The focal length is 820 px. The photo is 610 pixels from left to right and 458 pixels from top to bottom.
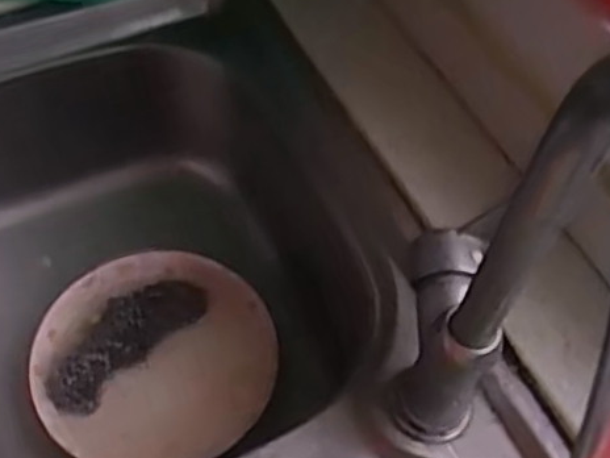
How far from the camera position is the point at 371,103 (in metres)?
0.580

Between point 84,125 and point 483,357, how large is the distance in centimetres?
42.5

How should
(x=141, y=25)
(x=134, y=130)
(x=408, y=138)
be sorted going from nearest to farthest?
(x=408, y=138) < (x=141, y=25) < (x=134, y=130)

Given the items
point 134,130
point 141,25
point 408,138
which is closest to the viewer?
point 408,138

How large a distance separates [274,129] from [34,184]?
0.710ft

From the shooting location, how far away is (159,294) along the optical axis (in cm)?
67.0

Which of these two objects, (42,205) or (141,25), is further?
(42,205)

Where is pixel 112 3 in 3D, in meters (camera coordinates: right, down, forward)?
(-0.154, -0.180, 0.657)

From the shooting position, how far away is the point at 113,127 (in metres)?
0.705

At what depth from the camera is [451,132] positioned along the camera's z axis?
0.577m

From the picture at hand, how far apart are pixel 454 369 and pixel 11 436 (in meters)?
0.426

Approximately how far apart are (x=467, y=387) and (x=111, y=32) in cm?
39.6

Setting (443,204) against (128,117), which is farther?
(128,117)

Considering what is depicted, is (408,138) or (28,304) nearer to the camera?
(408,138)

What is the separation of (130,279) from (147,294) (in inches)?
1.54

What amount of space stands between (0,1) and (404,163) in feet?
1.084

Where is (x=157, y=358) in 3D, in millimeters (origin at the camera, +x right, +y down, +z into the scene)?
(-124, 109, 682)

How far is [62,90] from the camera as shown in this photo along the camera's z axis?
661 mm

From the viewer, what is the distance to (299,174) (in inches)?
29.97

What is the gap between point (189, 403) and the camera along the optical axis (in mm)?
663

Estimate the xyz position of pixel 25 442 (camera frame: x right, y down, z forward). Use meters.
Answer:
(-0.237, 0.181, 0.687)

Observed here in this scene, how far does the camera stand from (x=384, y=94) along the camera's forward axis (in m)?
0.578

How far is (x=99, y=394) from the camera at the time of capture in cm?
64.9
